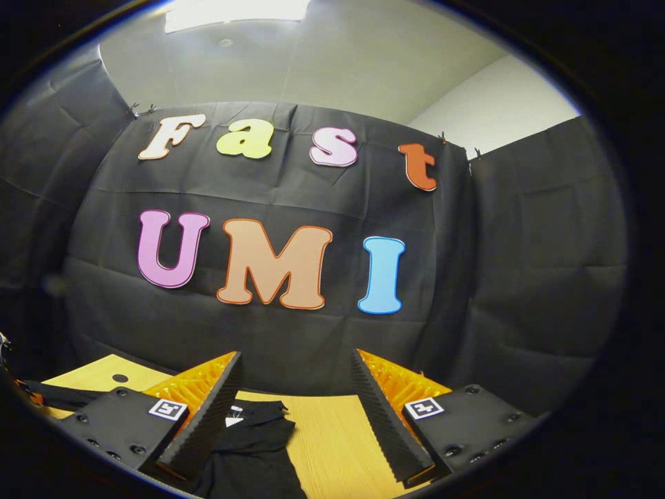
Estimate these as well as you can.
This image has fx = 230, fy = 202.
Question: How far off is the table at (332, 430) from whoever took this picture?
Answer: 433 millimeters

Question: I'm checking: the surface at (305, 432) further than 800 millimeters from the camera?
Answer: no

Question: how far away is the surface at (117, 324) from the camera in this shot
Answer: 539 millimeters

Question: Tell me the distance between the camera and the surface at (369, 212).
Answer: 898 millimeters

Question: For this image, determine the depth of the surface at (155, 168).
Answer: 715 millimeters

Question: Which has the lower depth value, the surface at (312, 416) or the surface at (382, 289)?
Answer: the surface at (312, 416)

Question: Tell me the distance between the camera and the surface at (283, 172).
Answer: 854 millimeters

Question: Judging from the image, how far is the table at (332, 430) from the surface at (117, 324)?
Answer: 894 millimeters

